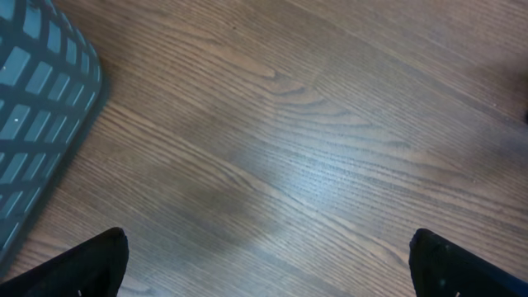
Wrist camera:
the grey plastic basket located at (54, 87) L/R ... Left
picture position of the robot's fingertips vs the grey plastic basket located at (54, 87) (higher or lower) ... Lower
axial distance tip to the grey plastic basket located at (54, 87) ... 0.13m
